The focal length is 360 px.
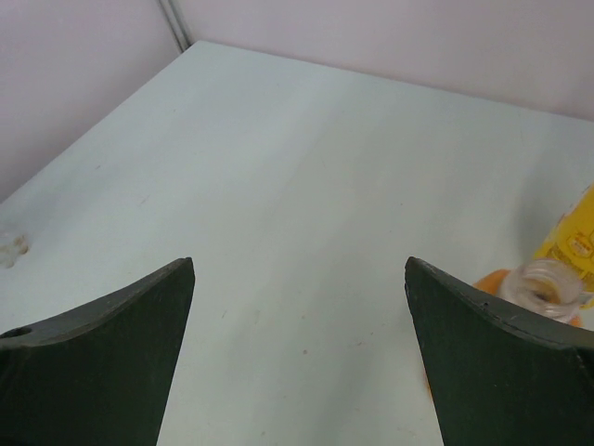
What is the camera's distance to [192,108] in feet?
2.183

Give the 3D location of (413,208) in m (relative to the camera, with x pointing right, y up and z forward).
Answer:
(0.141, 0.021, 0.455)

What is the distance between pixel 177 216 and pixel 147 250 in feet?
0.204

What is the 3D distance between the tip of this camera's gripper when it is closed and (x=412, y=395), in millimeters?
257

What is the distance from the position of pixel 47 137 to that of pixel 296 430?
2.260ft

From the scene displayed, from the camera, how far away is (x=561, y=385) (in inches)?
2.37

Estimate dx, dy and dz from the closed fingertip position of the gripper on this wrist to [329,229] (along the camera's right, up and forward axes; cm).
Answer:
(3.6, 1.1, 30.9)

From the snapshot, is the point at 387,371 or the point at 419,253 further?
the point at 419,253

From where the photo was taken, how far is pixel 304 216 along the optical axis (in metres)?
0.478

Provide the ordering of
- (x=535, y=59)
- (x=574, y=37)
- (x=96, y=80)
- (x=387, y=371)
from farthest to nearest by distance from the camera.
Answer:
(x=96, y=80) → (x=535, y=59) → (x=574, y=37) → (x=387, y=371)

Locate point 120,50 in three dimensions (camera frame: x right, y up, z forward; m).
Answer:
(-0.370, 0.357, 0.735)

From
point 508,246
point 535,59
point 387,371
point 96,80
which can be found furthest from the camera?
point 96,80

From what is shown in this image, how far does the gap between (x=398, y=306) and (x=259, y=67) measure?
53.6cm

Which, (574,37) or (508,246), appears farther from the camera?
(574,37)

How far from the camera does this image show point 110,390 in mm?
86

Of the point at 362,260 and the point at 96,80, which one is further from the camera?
the point at 96,80

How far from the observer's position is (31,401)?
2.43 inches

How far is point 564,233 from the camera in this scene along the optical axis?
0.305 meters

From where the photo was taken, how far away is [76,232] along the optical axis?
1.754 ft

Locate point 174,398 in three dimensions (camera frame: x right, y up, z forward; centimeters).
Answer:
(-13.1, -17.9, 37.3)

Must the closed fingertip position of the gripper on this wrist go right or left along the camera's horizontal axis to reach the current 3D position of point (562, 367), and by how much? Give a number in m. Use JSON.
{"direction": "right", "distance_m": 0.045}

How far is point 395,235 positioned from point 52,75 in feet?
2.191

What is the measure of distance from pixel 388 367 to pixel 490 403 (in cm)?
29.1

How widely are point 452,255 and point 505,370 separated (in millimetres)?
357

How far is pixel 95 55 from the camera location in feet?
2.293

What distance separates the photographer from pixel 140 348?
0.333ft

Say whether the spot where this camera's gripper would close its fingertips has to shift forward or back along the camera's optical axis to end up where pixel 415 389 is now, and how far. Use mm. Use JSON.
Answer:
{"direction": "forward", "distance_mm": 189}
